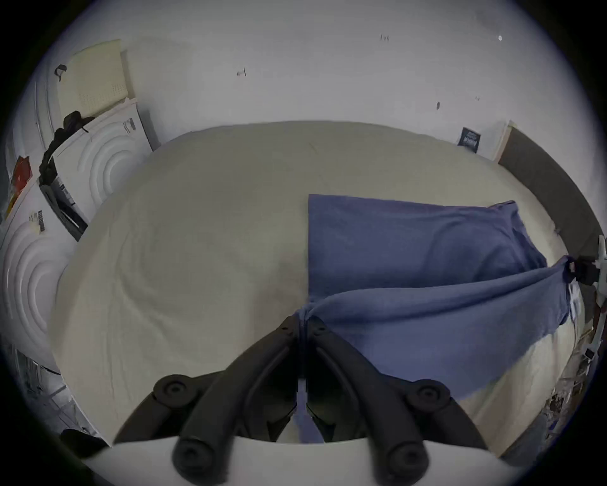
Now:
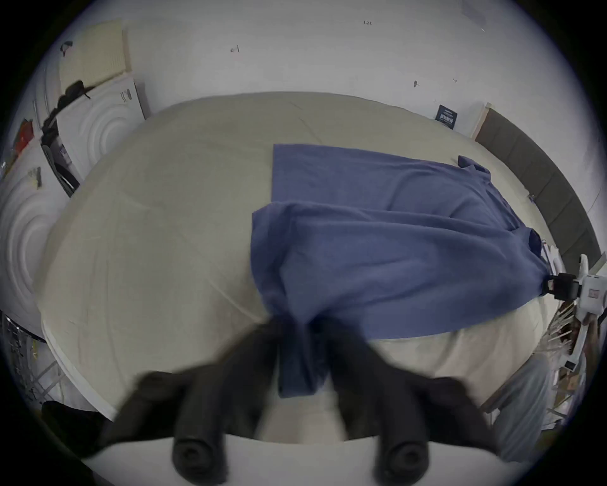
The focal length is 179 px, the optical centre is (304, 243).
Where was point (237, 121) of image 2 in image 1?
[244, 179]
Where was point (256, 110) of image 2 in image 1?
[268, 157]
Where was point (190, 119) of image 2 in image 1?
[193, 166]
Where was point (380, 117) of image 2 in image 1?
[410, 157]
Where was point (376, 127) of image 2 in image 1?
[410, 180]
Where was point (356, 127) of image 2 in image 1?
[389, 186]
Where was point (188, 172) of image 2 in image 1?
[188, 278]
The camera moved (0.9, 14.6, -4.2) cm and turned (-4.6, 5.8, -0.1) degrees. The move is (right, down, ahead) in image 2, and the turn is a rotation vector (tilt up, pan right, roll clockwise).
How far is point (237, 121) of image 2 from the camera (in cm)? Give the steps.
In image 1: (244, 179)
Lens distortion: too large to triangulate
Depth by eye ~ 36.4 cm
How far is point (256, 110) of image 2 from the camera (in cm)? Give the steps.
In image 1: (268, 157)
Lens distortion: too large to triangulate
Depth by eye ~ 42.5 cm
